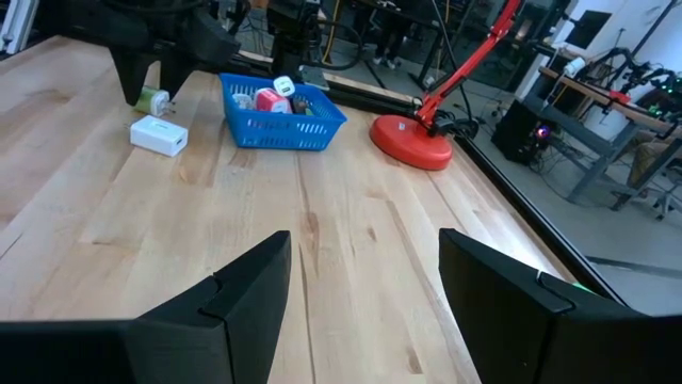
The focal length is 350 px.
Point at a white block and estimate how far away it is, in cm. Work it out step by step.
Position in the image: (157, 134)
Edges: (153, 151), (163, 120)
Size in the image = sqrt((163 - 153)^2 + (151 - 120)^2) = 33 px
Real size ≈ 3.6 cm
Distance = focal length * real size / size in the image = 350 * 3.6 / 33 = 38.2 cm
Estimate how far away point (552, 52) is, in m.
3.477
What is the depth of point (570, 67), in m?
3.253
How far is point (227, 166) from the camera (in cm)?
39.7
